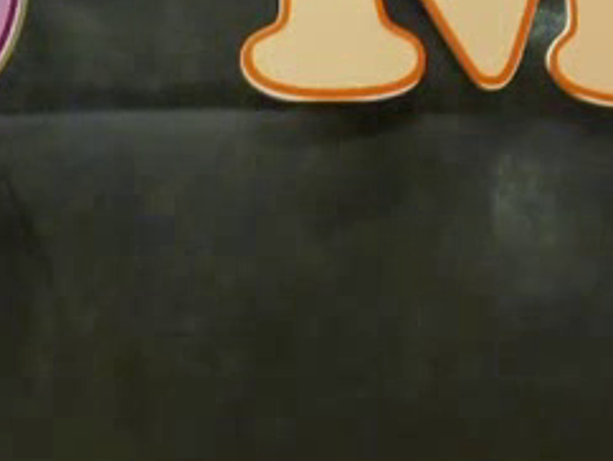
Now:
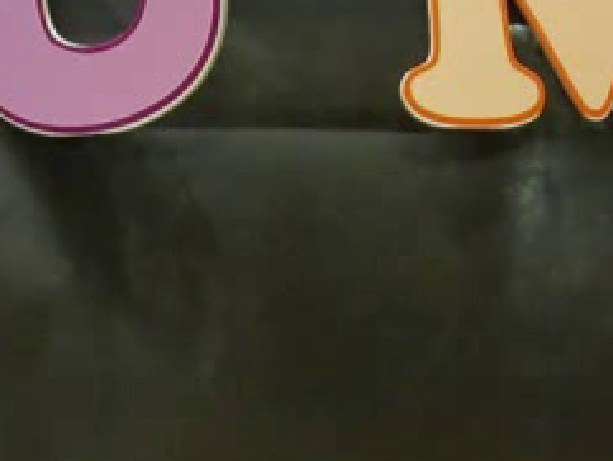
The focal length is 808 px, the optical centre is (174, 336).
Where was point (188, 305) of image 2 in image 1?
[13, 312]
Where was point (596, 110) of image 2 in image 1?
[493, 76]
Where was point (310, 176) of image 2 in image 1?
[147, 163]
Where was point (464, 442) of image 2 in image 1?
out of view
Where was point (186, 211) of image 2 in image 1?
[9, 207]
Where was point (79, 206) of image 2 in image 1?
out of view
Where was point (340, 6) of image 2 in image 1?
out of view
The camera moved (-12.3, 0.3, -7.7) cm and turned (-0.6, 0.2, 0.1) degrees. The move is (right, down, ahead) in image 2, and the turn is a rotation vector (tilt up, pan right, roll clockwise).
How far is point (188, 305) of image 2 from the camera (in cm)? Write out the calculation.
Same point in image 1: (13, 312)
Lens distortion: small
Without the rotation = (13, 312) rotated by (0.6, -0.2, -0.1) degrees = (10, 304)
Parallax in x = 10 - 188 = -178 px
Pixels from centre = 10 - 174 = -164 px
Depth = (focal length * move right - pixels from centre * move ahead) / parallax = (808 * (-12.3) - (-164) * (-7.7)) / (-178) = (-9938.4 - 1262.8) / (-178) = -11201.2 / (-178) = 62.9 cm
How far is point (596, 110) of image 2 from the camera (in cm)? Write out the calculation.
Same point in image 1: (493, 76)
Lens distortion: too large to triangulate
Depth by eye: about 55.1 cm
